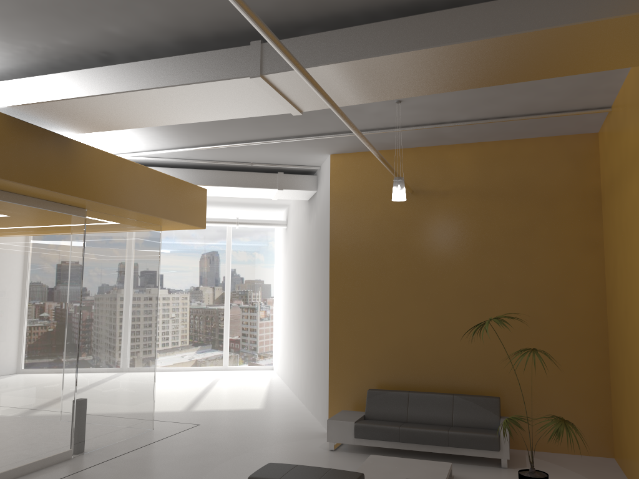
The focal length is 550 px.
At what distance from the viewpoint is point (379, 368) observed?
8580 mm

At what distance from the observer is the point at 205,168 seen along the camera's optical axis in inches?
404

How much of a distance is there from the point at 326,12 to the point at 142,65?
1844 mm

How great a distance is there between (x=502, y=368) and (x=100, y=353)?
18.8ft

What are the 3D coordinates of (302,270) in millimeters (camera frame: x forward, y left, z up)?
(11764, 365, -670)

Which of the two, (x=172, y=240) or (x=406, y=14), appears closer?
(x=406, y=14)

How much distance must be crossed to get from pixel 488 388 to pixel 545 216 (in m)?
2.64

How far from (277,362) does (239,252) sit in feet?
11.5

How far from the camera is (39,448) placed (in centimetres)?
672

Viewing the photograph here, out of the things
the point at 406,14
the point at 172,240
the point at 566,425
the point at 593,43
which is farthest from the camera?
the point at 172,240

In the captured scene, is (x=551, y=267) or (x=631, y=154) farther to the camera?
(x=551, y=267)

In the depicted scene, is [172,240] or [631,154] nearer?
[631,154]

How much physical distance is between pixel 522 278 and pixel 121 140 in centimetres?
638

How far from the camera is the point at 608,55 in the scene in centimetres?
452

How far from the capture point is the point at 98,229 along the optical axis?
779cm

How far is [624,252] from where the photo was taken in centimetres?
634

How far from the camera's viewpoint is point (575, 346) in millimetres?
7727

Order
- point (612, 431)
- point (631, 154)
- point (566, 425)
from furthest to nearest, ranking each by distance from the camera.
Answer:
point (612, 431), point (631, 154), point (566, 425)

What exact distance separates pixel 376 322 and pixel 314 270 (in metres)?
2.05

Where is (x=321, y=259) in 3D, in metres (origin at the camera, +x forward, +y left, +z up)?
(9.70, -0.04, -0.34)

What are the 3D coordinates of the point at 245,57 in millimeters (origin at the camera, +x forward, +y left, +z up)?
(4889, 653, 1607)

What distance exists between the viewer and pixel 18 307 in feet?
21.3

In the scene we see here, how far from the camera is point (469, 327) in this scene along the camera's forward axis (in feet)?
26.9
